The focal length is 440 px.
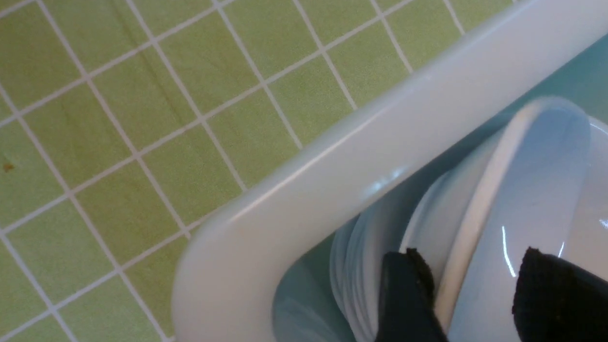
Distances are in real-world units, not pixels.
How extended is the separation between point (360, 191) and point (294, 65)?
6.15 inches

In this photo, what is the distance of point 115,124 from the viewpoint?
0.755 ft

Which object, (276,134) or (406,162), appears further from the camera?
(276,134)

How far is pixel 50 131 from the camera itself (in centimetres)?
22.5

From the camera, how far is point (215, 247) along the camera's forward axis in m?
0.098

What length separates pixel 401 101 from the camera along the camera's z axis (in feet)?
0.341

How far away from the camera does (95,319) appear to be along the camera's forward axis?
0.228 metres

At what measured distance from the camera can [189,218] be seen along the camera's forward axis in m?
0.236

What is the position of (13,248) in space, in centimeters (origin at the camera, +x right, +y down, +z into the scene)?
(-14.7, 3.9, 22.3)

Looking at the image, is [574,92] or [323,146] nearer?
[323,146]

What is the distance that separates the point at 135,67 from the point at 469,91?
183mm

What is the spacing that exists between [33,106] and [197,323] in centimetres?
18.2

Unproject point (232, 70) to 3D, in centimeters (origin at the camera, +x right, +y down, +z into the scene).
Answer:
(-3.9, -5.5, 23.9)

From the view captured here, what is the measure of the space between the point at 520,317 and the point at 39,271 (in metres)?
0.221

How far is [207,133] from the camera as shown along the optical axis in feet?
0.778

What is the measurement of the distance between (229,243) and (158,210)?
148mm

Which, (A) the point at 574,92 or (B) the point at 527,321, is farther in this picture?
(A) the point at 574,92

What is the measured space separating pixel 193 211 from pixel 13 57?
11.8cm

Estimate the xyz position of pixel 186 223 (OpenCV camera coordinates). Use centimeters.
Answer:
(-6.3, 2.8, 23.6)

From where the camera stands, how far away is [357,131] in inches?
4.03

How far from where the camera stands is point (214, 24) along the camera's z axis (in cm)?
23.7
